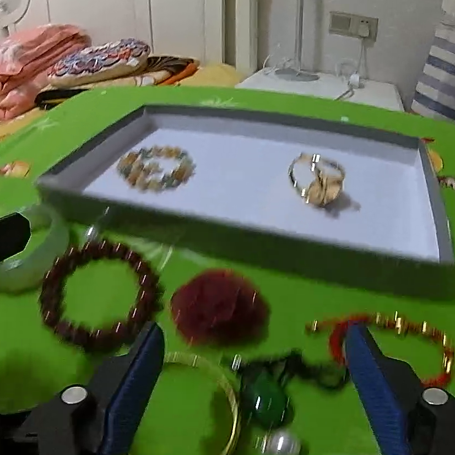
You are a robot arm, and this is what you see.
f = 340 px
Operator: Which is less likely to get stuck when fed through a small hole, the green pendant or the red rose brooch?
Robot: the green pendant
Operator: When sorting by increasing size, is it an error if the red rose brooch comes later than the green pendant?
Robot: no
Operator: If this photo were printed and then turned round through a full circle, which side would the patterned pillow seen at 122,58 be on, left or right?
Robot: left
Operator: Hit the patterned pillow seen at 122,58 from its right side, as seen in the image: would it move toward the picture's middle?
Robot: no
